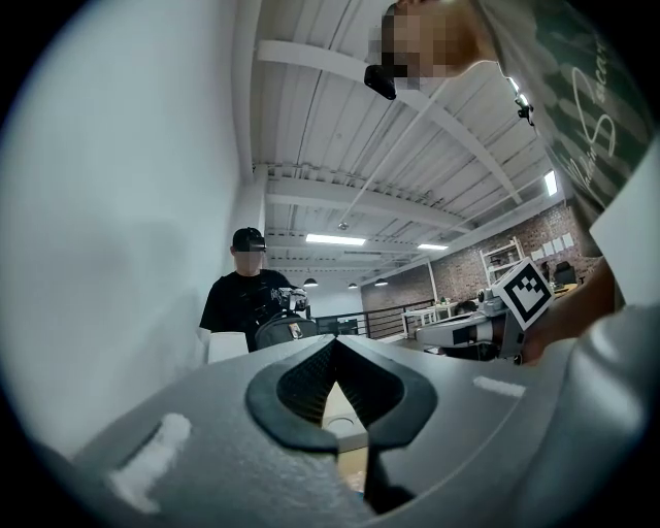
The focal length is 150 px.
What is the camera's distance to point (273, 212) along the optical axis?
288.1 centimetres

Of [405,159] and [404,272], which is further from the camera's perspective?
[404,272]

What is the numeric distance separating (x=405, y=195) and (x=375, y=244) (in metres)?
1.864

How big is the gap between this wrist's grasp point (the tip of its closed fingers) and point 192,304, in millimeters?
915

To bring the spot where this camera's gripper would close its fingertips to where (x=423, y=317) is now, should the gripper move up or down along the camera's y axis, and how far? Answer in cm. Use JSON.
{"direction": "down", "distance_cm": 140.7}

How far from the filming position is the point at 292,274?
16.830 ft

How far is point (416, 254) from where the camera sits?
4.661 meters

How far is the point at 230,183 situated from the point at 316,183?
1.295m

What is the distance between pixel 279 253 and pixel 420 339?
453.7 cm

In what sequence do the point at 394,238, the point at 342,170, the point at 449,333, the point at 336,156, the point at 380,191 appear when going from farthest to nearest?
the point at 394,238 > the point at 380,191 > the point at 342,170 > the point at 336,156 > the point at 449,333

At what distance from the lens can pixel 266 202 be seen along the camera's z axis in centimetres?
202.5

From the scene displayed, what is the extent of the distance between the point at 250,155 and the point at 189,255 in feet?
3.841

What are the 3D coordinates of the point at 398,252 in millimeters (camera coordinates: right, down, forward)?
(2054, -225, 4419)

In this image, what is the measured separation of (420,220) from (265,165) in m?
2.849

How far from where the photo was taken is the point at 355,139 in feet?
5.214

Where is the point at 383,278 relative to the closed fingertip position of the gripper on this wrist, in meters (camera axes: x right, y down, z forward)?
(1.785, 0.598, 4.942)

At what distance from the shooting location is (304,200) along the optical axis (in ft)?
6.848

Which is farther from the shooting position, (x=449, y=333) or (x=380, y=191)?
(x=380, y=191)

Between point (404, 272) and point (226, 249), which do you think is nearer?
point (226, 249)

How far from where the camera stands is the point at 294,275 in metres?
5.134

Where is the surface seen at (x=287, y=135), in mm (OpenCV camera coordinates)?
(-483, -1410, 1458)

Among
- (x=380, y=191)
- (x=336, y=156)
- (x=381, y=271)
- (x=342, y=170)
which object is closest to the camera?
(x=336, y=156)

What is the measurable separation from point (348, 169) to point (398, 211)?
1.151 m

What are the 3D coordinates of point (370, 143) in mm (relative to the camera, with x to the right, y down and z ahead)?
(509, -1443, 1641)

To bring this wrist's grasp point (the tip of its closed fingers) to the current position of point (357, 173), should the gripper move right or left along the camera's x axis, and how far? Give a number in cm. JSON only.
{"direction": "right", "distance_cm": 40.1}

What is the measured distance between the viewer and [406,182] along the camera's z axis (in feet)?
7.564

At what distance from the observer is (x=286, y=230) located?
11.809ft
